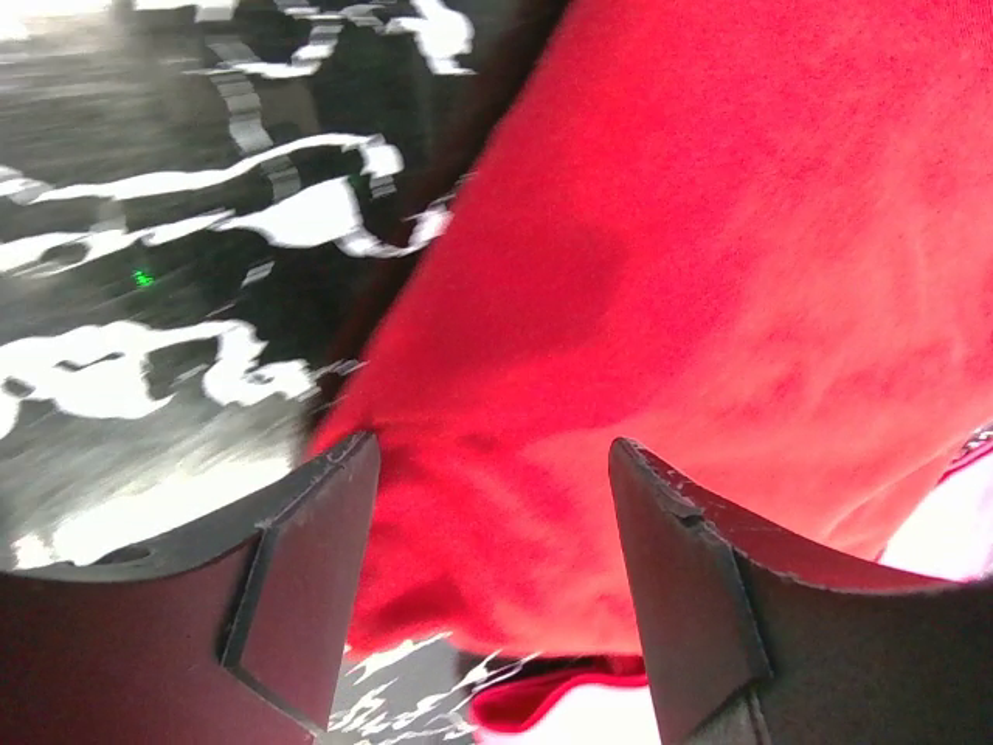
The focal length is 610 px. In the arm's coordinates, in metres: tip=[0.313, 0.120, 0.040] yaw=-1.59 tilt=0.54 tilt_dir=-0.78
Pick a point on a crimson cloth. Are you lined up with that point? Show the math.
Crimson cloth: at (716, 252)
Going straight down, the gripper lands at: (469, 425)
Gap right in the image ≈ 0.064 m
Gap up in the image ≈ 0.043 m
Image right, in the arm's axes = (cos(yaw), sin(yaw)) = (cos(-1.59), sin(-1.59)) = (-0.019, -1.000)
Image up, in the arm's axes = (-sin(yaw), cos(yaw)) = (1.000, -0.019)
Move = gap right × image right + gap up × image up = 0.064 × (-0.019, -1.000) + 0.043 × (1.000, -0.019) = (0.042, -0.065) m
Target = tip + move = (0.313, 0.120) + (0.042, -0.065) = (0.355, 0.055) m
Distance to move = √(0.042² + (-0.065)²) = 0.077 m
Lined up (within 0.02 m)? 0.077 ≥ 0.02, so no
